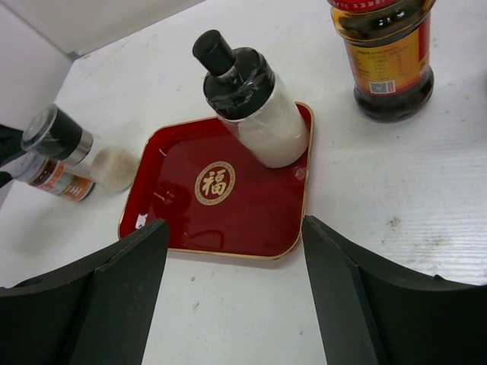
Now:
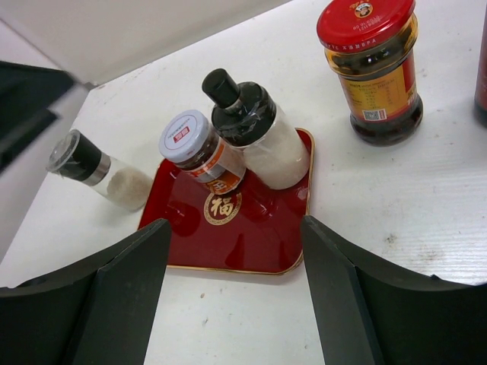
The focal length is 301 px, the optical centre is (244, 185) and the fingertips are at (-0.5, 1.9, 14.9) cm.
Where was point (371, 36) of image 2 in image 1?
out of view
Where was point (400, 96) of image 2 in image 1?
[412, 66]
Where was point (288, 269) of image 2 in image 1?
[284, 253]
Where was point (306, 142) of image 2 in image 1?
[305, 117]
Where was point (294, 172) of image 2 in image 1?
[291, 149]
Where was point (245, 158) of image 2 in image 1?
[239, 133]
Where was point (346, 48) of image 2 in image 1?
[357, 6]
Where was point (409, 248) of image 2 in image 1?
[413, 232]
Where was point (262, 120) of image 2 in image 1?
[259, 90]
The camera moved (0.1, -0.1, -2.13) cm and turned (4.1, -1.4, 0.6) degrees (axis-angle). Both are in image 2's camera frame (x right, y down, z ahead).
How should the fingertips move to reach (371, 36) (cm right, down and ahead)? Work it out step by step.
Same point in image 1: out of view, so can't triangulate
Depth ≈ 19.6 cm
Right of the camera ≈ 8.4 cm
Down from the camera ≈ -9.8 cm
From the fingertips = (right, down, depth) - fingertips = (8.4, -9.8, 19.6) - (-0.5, 1.9, 14.9) = (8.9, -11.7, 4.7) cm
Between the fingers? no
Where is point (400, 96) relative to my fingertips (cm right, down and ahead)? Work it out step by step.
Same point in image 1: (412, 66)
Lens distortion: small
Corrected for the turn = (412, 66) rotated by (-4.1, 1.4, -0.6) degrees = (416, 87)
Disparity in x = 416 - 400 = 16 px
Pixels from centre = 416 - 244 = 172 px
Depth = (focal length * move right - pixels from centre * move ahead) / disparity = (301 * 0.1 - 172 * (-2.13)) / 16 = (30.1 - (-366.36)) / 16 = 396.46 / 16 = 24.8 cm
Right of the camera ≈ 13.0 cm
Down from the camera ≈ -7.4 cm
From the fingertips = (right, down, depth) - fingertips = (13.0, -7.4, 24.8) - (-0.5, 1.9, 14.9) = (13.5, -9.3, 9.9) cm
Between the fingers? no
